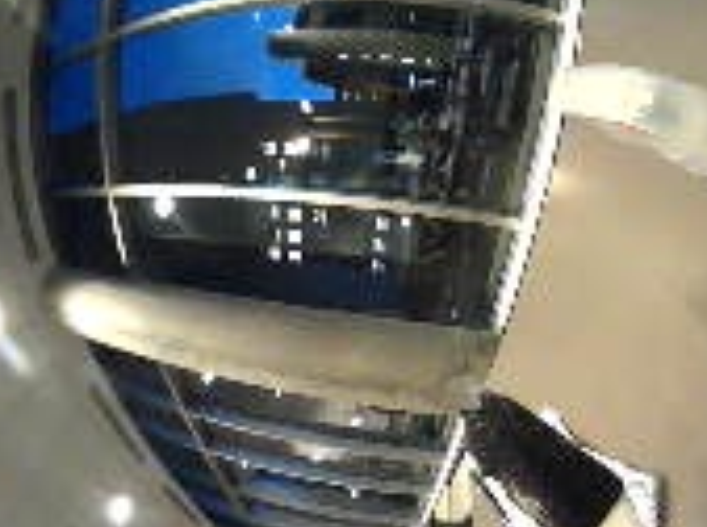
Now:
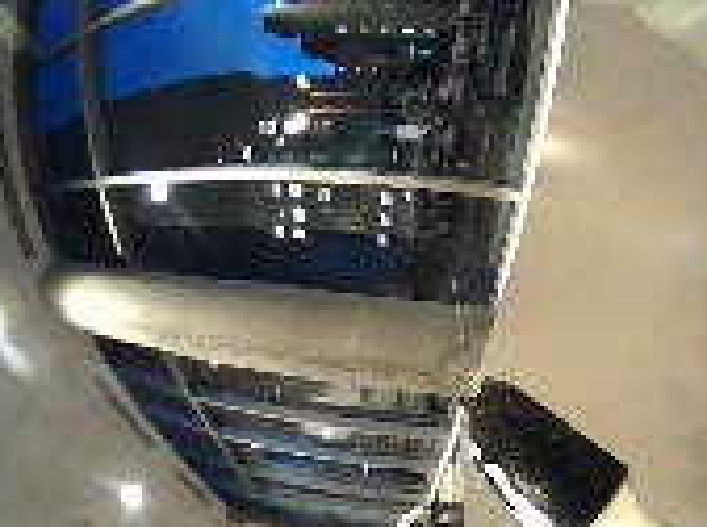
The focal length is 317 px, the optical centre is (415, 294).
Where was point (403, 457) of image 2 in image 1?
[397, 481]
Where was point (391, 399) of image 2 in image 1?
[385, 423]
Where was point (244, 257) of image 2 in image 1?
[245, 275]
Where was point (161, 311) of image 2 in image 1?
[163, 321]
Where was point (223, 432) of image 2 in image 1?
[215, 450]
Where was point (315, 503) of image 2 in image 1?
[304, 526]
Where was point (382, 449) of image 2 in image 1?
[376, 472]
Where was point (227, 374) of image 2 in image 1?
[225, 389]
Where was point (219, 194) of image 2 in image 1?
[222, 211]
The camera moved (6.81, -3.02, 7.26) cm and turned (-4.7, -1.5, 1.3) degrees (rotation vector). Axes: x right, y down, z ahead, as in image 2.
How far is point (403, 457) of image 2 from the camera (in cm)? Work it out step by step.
Same point in image 1: (397, 481)
Lens distortion: too large to triangulate
Depth ≈ 401.3 cm
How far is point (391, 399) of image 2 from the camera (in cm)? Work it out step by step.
Same point in image 1: (385, 423)
Lens distortion: small
Corrected for the turn = (385, 423) rotated by (4.7, 1.5, -1.3) degrees = (397, 394)
Parallax in x = 397 − 391 = 6 px, too small to triangulate
Depth ≈ 357.0 cm
